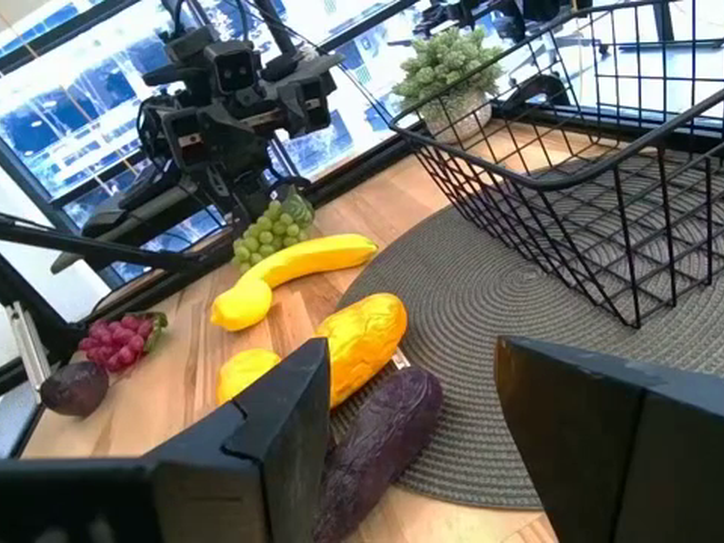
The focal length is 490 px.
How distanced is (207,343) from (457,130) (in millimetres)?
435

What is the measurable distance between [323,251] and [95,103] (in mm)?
3335

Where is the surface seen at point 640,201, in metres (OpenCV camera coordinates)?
(0.227, -0.057, 0.392)

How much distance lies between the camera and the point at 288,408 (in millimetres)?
71

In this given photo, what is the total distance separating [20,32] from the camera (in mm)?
3029

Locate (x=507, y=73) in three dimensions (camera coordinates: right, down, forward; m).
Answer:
(0.201, -0.273, 0.667)

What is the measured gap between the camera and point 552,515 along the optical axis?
81mm

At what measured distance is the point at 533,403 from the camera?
86 millimetres

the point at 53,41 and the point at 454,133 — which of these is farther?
the point at 53,41

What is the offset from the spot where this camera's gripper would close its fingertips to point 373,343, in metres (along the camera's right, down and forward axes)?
(-0.004, 0.033, 0.247)

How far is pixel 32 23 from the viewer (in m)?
3.031

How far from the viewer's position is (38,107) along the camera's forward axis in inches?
123.34

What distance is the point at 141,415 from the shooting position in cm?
49.7

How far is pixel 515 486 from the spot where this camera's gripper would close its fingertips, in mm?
184

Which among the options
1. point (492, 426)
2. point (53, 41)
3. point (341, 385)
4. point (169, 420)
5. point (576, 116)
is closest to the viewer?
point (492, 426)

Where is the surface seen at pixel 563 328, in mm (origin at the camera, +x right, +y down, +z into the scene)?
(135, 38, 324)

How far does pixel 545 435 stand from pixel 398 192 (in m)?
0.595

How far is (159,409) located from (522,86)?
60.9 centimetres

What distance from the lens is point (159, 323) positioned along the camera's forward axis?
0.618m

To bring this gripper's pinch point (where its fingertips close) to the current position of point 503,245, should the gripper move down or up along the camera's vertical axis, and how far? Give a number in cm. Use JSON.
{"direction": "up", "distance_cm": 4.3}

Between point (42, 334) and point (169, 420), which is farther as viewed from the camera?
point (42, 334)

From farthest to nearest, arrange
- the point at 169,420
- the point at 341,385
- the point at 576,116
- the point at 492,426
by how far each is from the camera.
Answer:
the point at 576,116 → the point at 169,420 → the point at 341,385 → the point at 492,426

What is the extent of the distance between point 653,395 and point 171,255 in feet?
2.500

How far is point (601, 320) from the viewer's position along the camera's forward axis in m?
0.315

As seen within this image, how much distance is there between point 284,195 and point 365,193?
119mm

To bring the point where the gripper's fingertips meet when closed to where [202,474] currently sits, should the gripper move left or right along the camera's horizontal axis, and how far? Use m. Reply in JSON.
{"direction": "left", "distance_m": 0.027}
